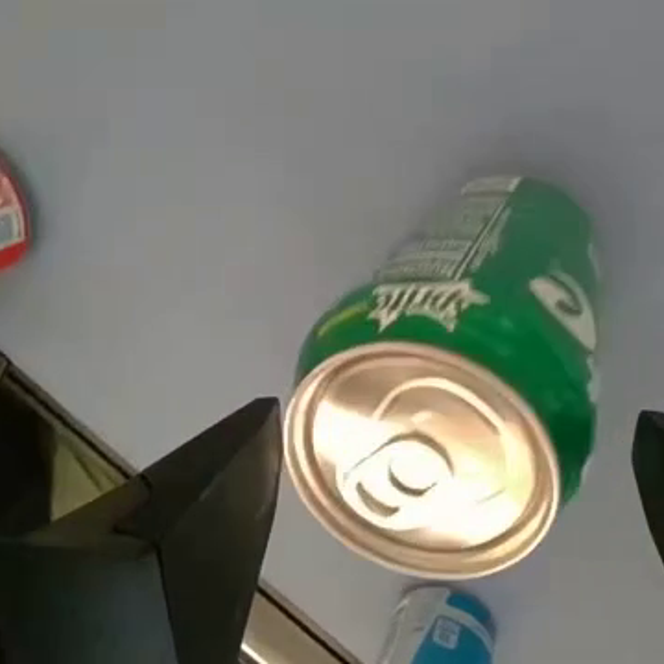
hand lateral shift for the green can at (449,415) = left 0.4 cm
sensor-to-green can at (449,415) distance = 9.1 cm
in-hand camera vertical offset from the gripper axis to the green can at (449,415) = up 1.2 cm
